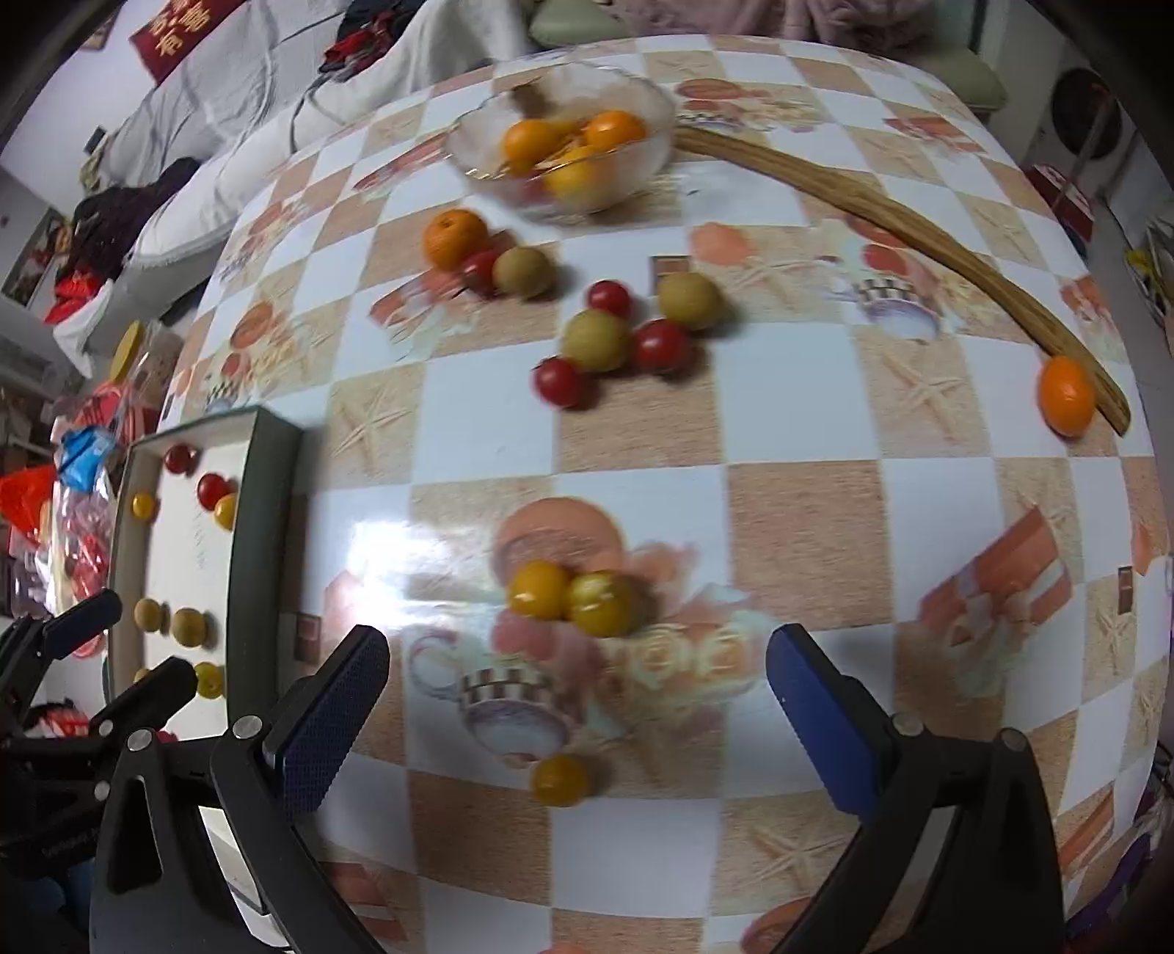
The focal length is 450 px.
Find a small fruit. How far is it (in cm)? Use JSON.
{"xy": [596, 339], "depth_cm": 16.3}
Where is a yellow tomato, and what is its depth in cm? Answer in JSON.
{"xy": [540, 584], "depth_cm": 15.2}
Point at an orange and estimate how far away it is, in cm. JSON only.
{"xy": [458, 233], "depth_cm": 19.0}
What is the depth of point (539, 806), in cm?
14.9
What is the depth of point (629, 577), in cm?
16.2
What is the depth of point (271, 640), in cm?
18.7
